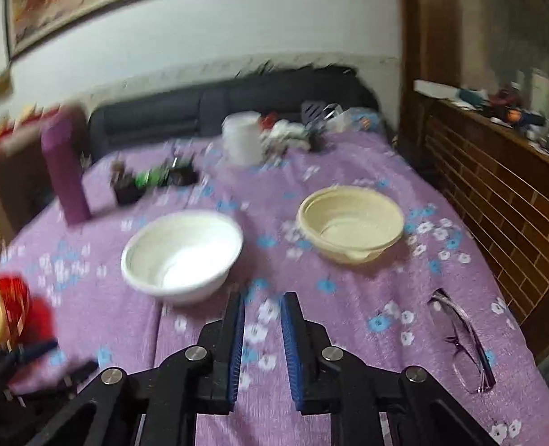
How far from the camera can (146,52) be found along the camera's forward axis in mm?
1462

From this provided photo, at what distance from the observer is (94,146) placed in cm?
148.7

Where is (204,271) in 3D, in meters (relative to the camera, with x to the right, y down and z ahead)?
(-0.090, 0.063, 0.345)

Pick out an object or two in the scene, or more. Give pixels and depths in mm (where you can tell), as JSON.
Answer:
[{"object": "red plates", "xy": [17, 309]}, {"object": "wooden cabinet", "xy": [511, 187]}, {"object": "cream bowl", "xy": [351, 223], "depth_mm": 427}, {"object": "white bowl", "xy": [183, 257], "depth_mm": 365}]

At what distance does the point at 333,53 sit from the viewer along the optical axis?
155.8cm

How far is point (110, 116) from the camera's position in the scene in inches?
57.99

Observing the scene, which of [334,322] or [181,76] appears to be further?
[181,76]

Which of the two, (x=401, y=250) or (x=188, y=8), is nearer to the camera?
(x=401, y=250)

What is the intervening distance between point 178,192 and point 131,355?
0.366 meters

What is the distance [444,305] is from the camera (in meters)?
0.274

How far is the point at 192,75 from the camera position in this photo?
1597 mm

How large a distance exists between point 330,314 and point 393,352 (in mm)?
86

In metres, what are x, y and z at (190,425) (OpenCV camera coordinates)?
(-0.020, 0.050, 0.052)

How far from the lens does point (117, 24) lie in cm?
129.5

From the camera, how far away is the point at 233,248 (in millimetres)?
327

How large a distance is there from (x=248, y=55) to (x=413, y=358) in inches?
72.00

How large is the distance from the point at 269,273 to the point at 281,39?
5.568 feet

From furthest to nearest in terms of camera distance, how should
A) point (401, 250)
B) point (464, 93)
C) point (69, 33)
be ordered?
point (69, 33) > point (464, 93) > point (401, 250)
